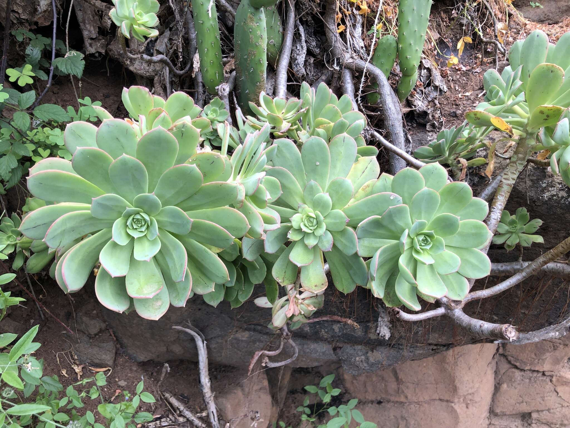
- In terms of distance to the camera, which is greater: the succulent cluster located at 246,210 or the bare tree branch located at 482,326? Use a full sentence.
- Out of the succulent cluster located at 246,210 and the bare tree branch located at 482,326, the one further from the camera is the bare tree branch.
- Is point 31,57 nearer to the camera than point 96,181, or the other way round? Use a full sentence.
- In the depth comparison of point 96,181 and point 31,57, the closer one is point 96,181.
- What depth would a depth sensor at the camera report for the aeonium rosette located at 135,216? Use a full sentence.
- The depth of the aeonium rosette located at 135,216 is 0.491 m.
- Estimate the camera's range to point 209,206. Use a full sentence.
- In camera coordinates, point 209,206 has a depth of 0.494 m.
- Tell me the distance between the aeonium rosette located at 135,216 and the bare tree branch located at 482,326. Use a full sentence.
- The aeonium rosette located at 135,216 and the bare tree branch located at 482,326 sit about 0.507 m from each other.
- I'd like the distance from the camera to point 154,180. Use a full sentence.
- The camera depth at point 154,180 is 0.495 m.
